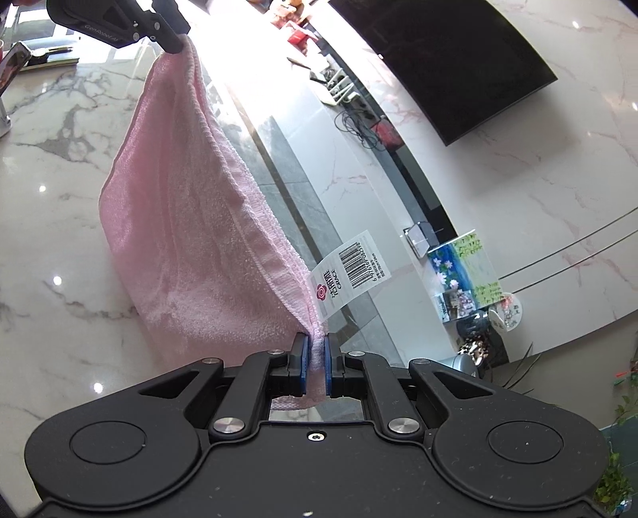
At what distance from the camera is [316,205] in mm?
1552

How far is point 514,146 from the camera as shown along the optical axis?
3.698ft

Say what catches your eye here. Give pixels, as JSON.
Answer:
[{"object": "pink towel", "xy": [190, 223]}, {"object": "marble counter", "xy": [51, 223]}]

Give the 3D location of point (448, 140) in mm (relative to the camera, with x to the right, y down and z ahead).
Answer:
(625, -606, 1229)

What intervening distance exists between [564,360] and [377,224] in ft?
4.374

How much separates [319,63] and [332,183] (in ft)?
2.811

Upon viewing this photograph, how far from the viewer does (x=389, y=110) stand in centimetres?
146.2

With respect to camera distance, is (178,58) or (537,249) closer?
(178,58)

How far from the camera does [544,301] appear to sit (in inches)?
47.62

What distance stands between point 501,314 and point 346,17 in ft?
6.183

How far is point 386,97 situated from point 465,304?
120.0 cm

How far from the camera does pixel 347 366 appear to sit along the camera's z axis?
0.101m

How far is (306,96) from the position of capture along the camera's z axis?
1.447 metres

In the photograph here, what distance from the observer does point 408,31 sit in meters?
1.133

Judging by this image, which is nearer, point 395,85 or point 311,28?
point 395,85

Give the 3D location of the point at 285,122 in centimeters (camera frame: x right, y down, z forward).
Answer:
(-18.4, -84.0, 157.5)

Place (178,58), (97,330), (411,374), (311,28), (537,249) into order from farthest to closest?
(311,28), (537,249), (97,330), (178,58), (411,374)

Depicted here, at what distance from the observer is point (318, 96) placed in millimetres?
1430
